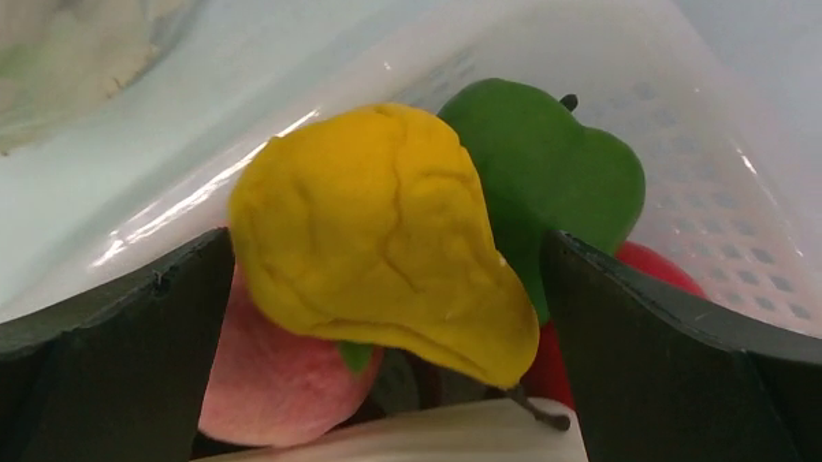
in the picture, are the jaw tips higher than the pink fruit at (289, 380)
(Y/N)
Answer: Y
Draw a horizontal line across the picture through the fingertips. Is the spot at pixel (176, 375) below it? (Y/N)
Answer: Y
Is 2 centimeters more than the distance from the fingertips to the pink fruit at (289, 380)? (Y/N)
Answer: N
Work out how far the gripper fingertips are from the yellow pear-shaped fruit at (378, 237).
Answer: 0.030 meters
